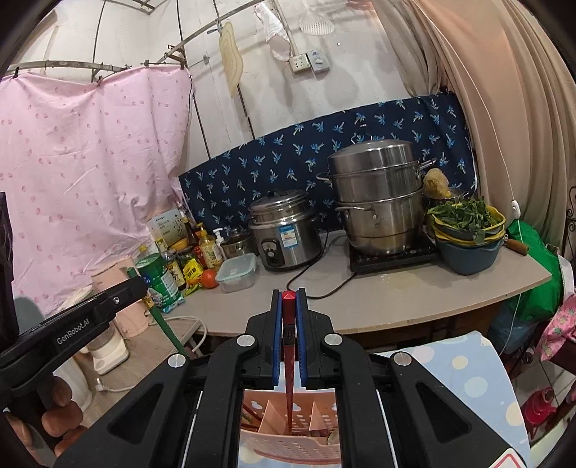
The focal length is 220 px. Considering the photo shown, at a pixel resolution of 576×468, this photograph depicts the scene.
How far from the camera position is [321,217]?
3.429ft

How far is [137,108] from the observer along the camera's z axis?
744 millimetres

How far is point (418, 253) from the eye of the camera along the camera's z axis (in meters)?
0.579

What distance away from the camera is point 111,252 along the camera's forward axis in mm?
686

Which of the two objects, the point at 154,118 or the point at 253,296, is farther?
the point at 154,118

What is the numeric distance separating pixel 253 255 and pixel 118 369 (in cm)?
65.5

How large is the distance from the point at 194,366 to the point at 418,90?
1.173m

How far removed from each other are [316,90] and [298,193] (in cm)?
57.3

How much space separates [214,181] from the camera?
1.070 meters

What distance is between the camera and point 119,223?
0.739 meters

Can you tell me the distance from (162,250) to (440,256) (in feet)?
3.412

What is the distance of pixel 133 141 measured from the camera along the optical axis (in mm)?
776

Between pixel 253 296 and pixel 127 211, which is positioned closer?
pixel 253 296

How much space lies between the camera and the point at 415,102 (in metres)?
0.697

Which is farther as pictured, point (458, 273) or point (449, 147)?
point (449, 147)

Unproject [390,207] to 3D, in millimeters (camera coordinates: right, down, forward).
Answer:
(269, -92, 547)

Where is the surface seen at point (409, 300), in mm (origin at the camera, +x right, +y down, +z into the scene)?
(292, 143, 476)
